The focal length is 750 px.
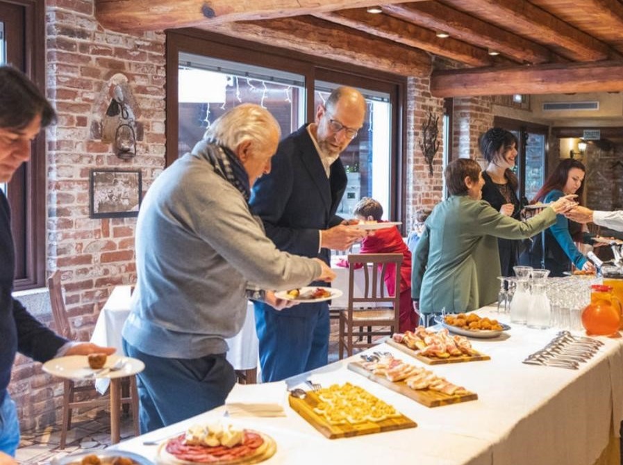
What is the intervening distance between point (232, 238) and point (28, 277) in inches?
116

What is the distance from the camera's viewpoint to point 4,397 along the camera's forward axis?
1759 mm

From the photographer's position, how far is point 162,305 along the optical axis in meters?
2.05

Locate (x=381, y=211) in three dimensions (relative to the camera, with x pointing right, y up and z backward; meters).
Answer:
(0.54, 0.16, -5.81)

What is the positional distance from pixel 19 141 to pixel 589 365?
1994mm

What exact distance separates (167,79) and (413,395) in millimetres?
3633

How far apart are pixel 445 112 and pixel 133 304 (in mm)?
7359

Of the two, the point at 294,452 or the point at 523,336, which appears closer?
the point at 294,452

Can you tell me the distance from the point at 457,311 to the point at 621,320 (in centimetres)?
80

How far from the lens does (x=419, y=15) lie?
571 cm

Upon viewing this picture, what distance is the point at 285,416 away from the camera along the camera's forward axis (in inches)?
77.8

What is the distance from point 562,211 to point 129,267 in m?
2.69

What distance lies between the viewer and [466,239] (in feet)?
12.0

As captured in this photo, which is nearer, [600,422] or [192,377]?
[192,377]

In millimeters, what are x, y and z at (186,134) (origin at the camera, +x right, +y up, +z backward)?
(-932, 730, -5602)

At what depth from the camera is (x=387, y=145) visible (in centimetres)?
805

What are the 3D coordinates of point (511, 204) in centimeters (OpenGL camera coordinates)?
(119, 17, -445)

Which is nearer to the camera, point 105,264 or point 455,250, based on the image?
point 455,250

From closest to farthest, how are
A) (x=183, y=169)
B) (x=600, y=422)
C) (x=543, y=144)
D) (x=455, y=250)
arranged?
(x=183, y=169) → (x=600, y=422) → (x=455, y=250) → (x=543, y=144)

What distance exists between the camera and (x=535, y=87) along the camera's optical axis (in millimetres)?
7688

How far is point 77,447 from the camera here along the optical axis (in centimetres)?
407

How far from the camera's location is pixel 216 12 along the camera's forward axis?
4.42 metres

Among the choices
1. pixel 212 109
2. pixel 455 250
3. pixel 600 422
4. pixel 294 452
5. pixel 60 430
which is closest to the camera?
pixel 294 452
